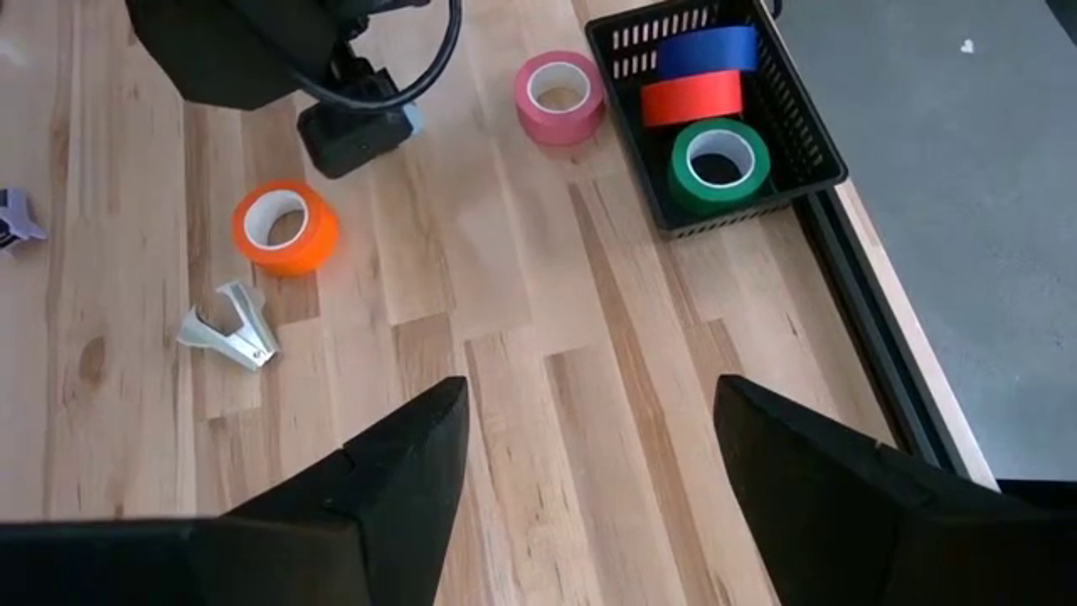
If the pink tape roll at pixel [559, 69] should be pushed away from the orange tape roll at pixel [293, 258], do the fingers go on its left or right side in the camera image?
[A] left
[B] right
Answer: [A] left
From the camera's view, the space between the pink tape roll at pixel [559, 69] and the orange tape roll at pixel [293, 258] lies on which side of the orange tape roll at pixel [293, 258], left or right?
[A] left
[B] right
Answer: [B] right
